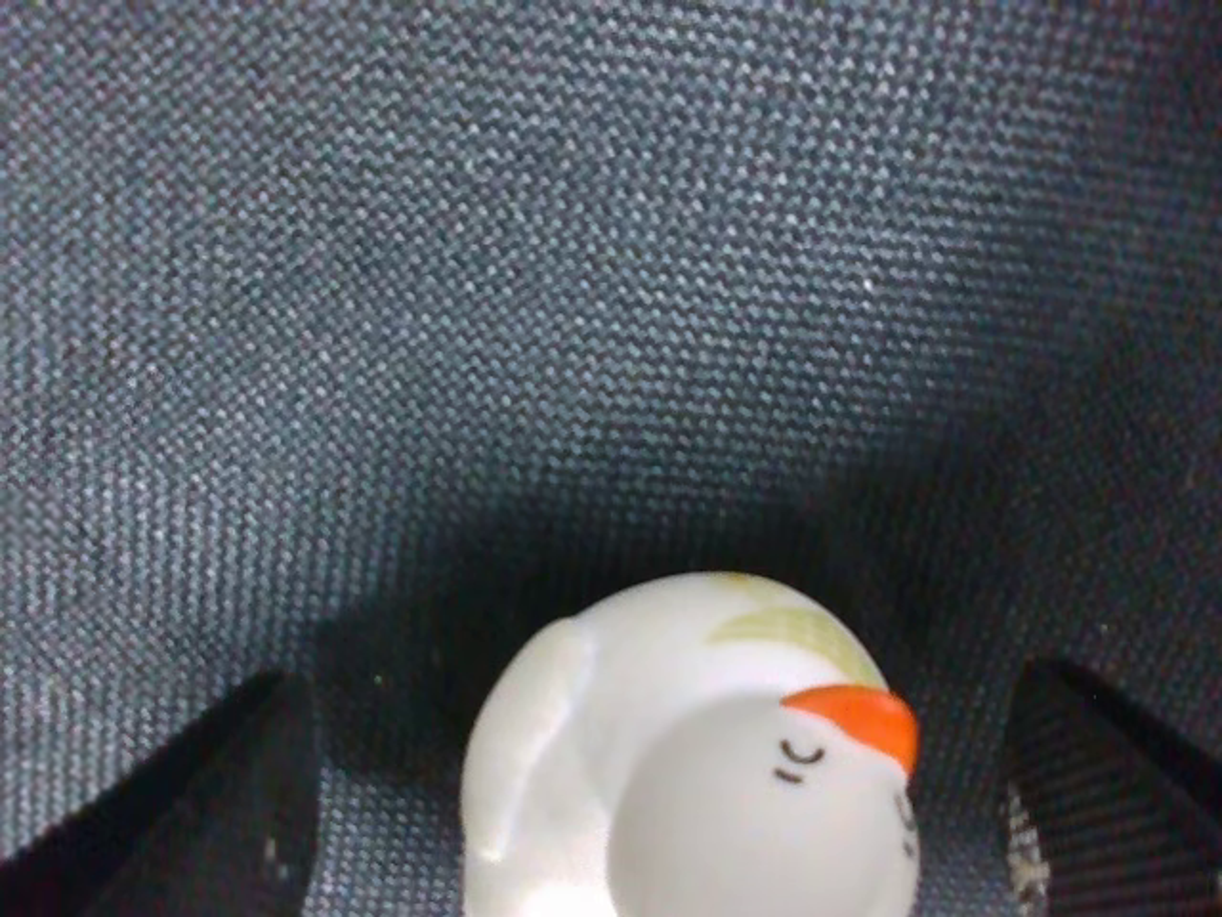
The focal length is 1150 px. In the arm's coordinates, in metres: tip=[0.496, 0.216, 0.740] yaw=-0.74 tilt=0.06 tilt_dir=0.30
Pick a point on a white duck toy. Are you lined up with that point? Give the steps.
White duck toy: pixel (676, 765)
Going straight down, the gripper lands at: (653, 748)
Offset right in the image ≈ 0.001 m
Offset up in the image ≈ 0.011 m
Image right, in the arm's axes = (cos(yaw), sin(yaw)) = (cos(-0.74), sin(-0.74)) = (0.738, -0.674)
Image up, in the arm's axes = (-sin(yaw), cos(yaw)) = (0.674, 0.738)
Move = offset right × image right + offset up × image up = 0.001 × (0.738, -0.674) + 0.011 × (0.674, 0.738) = (0.008, 0.007) m
Target = tip + move = (0.496, 0.216) + (0.008, 0.007) = (0.504, 0.223) m
Length of the move = √(0.008² + 0.007²) = 0.011 m
Lined up (within 0.02 m)? 0.011 < 0.02, so yes
